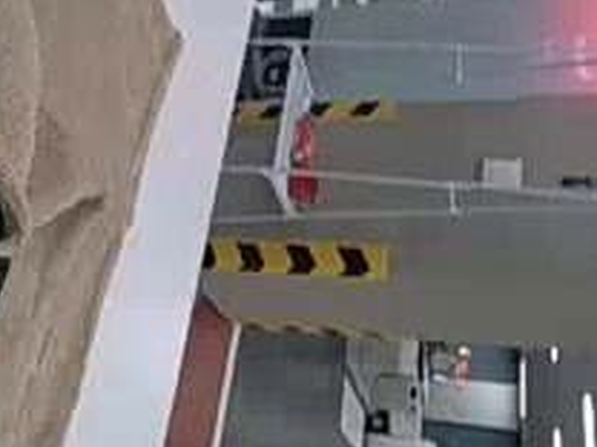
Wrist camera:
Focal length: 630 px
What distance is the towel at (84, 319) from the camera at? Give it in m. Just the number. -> 0.35
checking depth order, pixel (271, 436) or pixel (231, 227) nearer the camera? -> pixel (231, 227)
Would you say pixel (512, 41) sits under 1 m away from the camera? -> No.
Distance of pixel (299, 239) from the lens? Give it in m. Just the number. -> 2.27
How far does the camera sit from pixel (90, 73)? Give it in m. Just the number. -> 0.36
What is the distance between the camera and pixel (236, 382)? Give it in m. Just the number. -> 3.22
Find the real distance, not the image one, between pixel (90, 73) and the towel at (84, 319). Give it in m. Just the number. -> 0.14
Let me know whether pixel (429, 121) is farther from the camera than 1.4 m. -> Yes.
